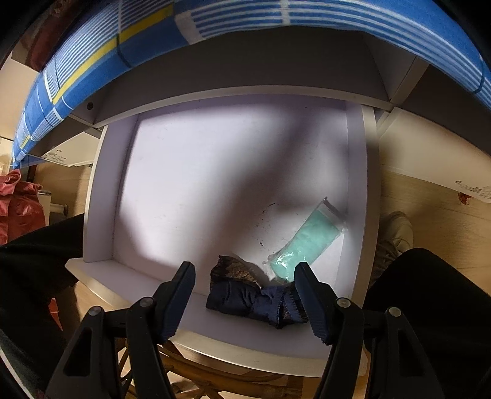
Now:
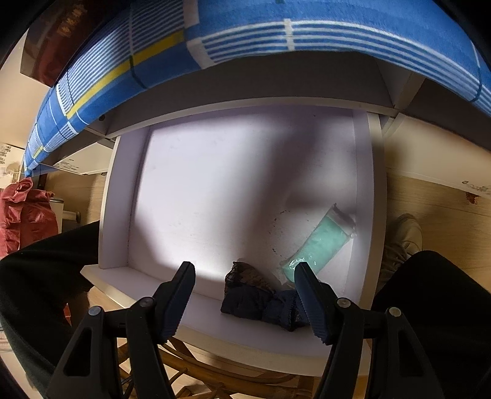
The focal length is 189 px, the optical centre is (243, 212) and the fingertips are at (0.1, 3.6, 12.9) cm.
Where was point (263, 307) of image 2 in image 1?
[250, 304]
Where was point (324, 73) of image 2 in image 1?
[318, 63]
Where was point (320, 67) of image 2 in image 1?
[314, 56]
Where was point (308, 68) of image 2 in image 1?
[301, 57]
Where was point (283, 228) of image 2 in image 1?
[271, 221]
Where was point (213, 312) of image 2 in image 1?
[198, 308]
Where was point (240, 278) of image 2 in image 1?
[226, 273]
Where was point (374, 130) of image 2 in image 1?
[368, 125]
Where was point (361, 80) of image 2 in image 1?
[357, 72]
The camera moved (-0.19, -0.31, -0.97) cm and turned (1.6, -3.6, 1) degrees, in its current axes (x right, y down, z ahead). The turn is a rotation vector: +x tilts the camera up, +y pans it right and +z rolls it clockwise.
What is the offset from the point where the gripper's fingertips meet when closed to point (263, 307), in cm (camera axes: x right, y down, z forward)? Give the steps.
In image 1: (250, 304)
Lens distortion: small
Corrected for the turn = (250, 304) rotated by (-1.6, 3.6, -1) degrees = (264, 311)
Disparity in y = 311 − 307 = 4 px, too small to triangulate
Depth by eye ≈ 21.6 cm
Right of the camera ≈ 2.5 cm
Down from the camera ≈ 12.0 cm
Offset = (right, down, depth) − fingertips = (2.5, 12.0, 21.6) − (0.1, 3.6, 12.9) = (2.4, 8.4, 8.7) cm
Between the fingers? no
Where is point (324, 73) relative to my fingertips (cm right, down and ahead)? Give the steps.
In image 1: (318, 63)
Lens distortion: too large to triangulate
Depth by eye ≈ 15.8 cm
Right of the camera ≈ 9.3 cm
Down from the camera ≈ -16.0 cm
Offset = (right, down, depth) − fingertips = (9.3, -16.0, 15.8) − (0.1, 3.6, 12.9) = (9.2, -19.6, 2.9) cm
Between the fingers? no
